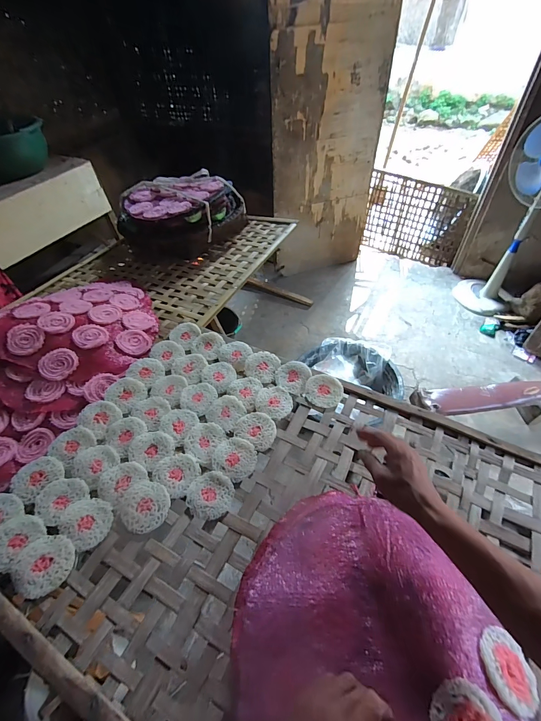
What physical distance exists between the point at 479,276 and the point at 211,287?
1.980m

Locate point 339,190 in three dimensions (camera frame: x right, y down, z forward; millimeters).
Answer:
(435, -1072, 2034)

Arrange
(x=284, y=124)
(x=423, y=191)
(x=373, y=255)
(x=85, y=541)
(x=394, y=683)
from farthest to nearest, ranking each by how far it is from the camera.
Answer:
(x=373, y=255) → (x=423, y=191) → (x=284, y=124) → (x=85, y=541) → (x=394, y=683)

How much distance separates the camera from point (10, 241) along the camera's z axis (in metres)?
1.368

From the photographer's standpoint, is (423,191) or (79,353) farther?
(423,191)

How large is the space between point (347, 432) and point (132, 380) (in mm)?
450

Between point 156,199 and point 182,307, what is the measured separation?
463mm

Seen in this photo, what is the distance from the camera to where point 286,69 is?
4.929 feet

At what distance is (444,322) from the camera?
1.989m

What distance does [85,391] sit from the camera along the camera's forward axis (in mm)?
669

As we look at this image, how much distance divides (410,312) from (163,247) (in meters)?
1.623

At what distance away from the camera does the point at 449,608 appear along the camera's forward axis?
405 mm

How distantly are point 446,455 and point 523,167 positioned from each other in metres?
1.826

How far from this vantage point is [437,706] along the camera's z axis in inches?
13.72

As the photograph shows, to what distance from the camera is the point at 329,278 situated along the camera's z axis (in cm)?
240.8

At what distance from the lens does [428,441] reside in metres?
0.598

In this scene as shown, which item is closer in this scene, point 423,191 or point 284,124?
point 284,124

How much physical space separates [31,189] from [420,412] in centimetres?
177.0

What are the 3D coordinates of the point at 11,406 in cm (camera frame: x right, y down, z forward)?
(-52.5, 9.3, 65.4)

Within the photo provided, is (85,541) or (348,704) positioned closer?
(348,704)

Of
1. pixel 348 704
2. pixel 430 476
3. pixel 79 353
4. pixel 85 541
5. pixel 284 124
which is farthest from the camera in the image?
pixel 284 124

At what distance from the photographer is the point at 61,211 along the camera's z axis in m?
1.590

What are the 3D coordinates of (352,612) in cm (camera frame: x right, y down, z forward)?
(10.3, 31.8, 40.6)
